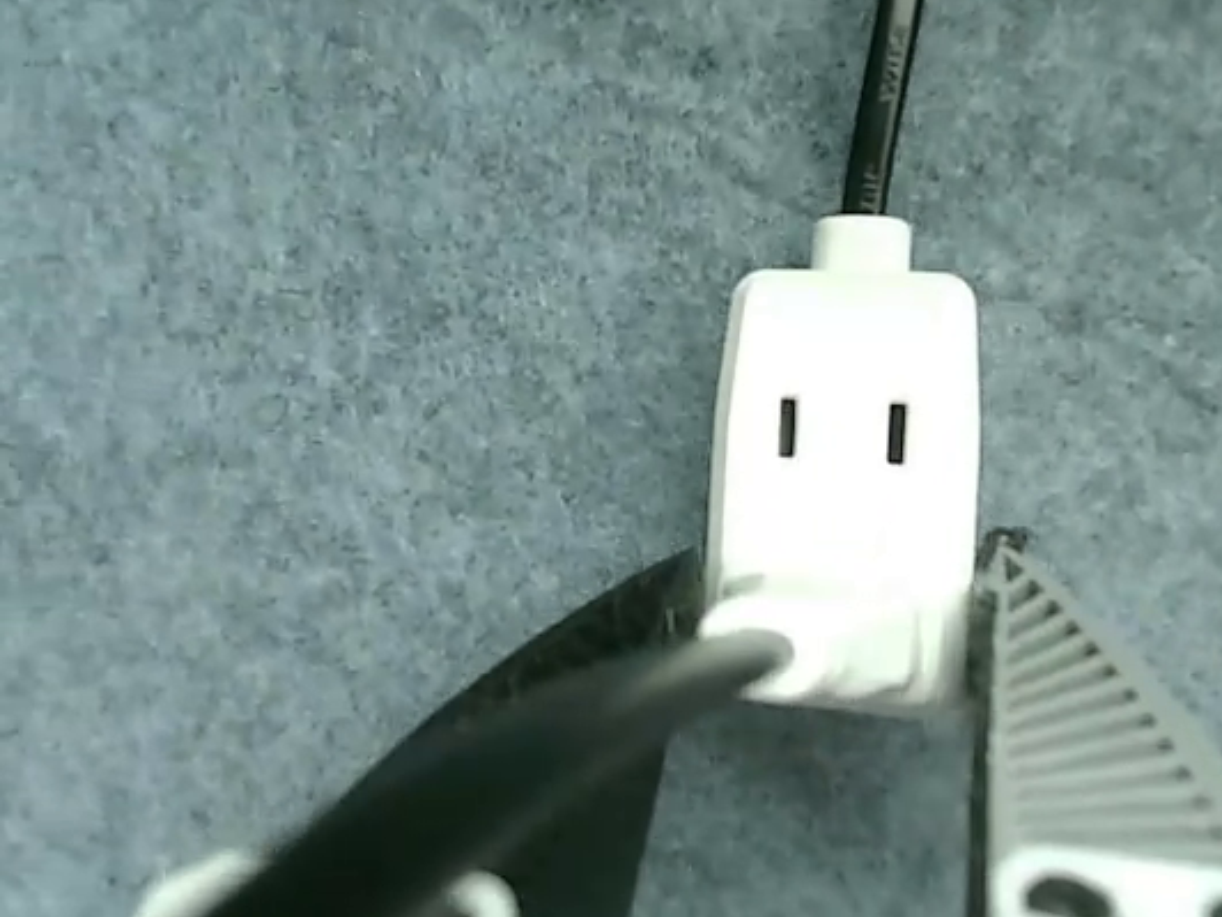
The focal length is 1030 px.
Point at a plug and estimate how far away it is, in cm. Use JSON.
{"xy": [844, 467], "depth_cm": 11.2}
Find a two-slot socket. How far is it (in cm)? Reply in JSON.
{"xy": [789, 403], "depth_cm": 11.4}
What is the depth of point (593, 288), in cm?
14.1
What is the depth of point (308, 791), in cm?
15.5
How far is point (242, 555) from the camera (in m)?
0.16
